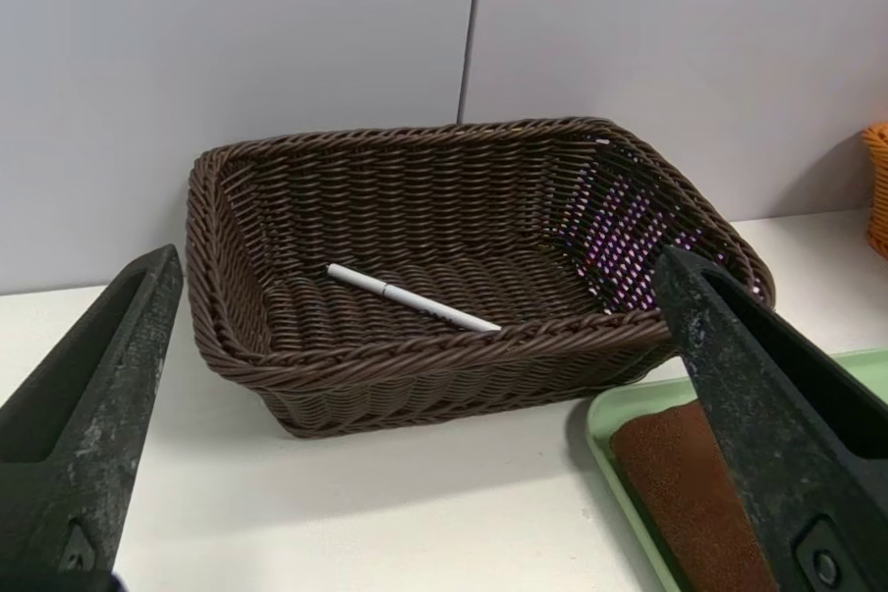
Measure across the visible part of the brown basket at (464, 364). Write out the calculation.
Physical size ≈ 19.0 cm
Edge pixels: (459, 125), (497, 411)
Apparent size = √((497 − 459)² + (411 − 125)²) = 289 px
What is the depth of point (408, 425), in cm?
37.1
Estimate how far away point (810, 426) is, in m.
0.077
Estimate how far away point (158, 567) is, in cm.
30.9
